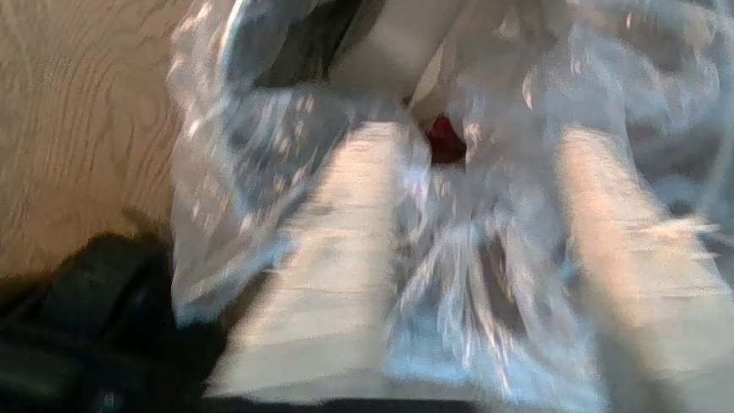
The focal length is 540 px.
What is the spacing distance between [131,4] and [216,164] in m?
0.35

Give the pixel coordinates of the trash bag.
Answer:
(652,36)

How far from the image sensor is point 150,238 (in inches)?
23.06

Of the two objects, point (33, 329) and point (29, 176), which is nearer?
point (33, 329)

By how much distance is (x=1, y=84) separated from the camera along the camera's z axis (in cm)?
53.2

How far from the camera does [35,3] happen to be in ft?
1.63

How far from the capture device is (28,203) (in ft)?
1.93

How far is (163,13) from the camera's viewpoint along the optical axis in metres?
0.48

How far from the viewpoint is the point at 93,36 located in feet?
1.65

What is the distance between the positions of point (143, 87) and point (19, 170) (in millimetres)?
164

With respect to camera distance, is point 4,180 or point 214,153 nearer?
point 214,153

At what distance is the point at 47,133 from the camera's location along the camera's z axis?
54.8 cm

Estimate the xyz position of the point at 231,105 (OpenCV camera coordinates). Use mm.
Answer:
(-49, -37, 203)

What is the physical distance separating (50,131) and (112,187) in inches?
2.90

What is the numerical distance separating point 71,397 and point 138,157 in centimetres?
22.8

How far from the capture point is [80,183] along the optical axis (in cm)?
56.8

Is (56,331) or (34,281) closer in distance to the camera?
(56,331)

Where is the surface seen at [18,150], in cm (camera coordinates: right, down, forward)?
(-33.1, -5.5, 56.0)
